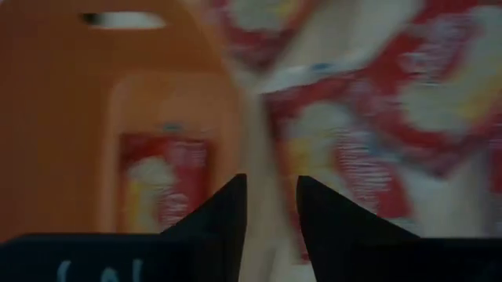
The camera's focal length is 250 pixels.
How far apart sideways are the gripper tips and the top popcorn bag at pixel (x=424, y=92), and in what direction?
A: left: 5.4 inches
B: right: 5.4 inches
Answer: B: right: 5.4 inches
How far ahead along the tool axis is the top popcorn bag at pixel (x=424, y=92) from the TCP?
A: 9.4 inches
B: 4.8 inches
Answer: B: 4.8 inches
